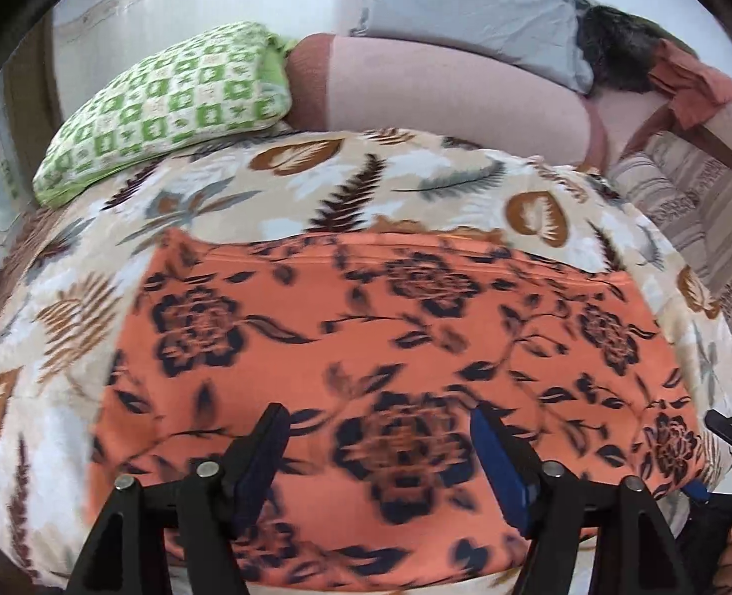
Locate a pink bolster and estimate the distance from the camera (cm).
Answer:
(429, 84), 50.2 cm

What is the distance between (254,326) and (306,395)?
2.43 inches

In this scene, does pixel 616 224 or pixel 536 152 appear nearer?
pixel 616 224

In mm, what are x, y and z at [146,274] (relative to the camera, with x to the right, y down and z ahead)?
(-171, -22, 194)

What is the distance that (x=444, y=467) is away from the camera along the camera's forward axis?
135 mm

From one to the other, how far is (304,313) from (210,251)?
0.112 metres

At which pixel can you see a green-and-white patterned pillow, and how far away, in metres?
(169,103), 0.344 metres

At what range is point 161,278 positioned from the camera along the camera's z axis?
199mm

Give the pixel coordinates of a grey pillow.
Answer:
[479, 19]

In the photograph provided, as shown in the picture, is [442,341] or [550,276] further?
[550,276]

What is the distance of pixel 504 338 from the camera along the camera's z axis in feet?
0.656

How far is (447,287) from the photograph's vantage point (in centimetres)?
23.4

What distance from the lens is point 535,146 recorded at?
56.9 cm

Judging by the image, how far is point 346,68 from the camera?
0.482 metres

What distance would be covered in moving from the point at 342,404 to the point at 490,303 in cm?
13.8

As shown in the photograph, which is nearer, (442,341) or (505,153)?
(442,341)

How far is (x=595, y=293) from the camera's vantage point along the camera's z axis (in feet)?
0.822

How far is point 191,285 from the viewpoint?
0.211 m

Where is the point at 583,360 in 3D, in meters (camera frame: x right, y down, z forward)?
(0.168, 0.045, 0.191)

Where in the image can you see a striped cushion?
(704, 208)

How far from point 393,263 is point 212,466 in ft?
0.684
